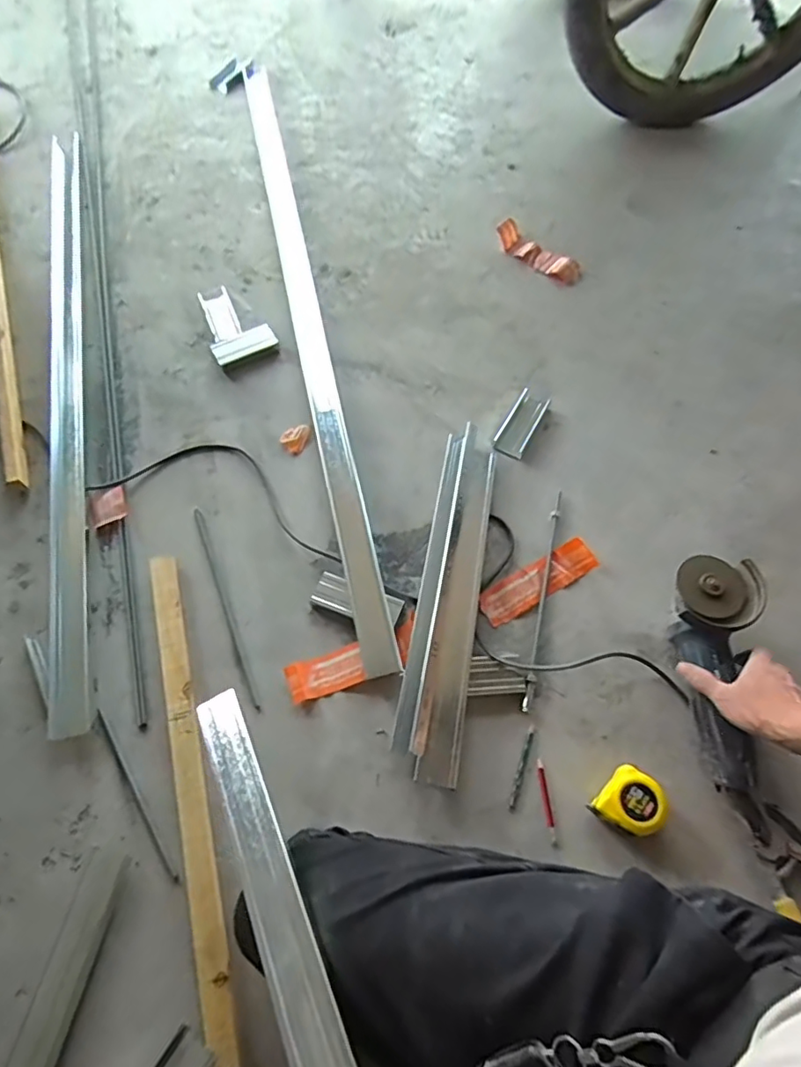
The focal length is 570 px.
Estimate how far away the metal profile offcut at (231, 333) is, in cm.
98.5
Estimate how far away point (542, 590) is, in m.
0.79
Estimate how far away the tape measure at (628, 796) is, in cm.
67.7
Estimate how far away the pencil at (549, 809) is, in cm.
69.2
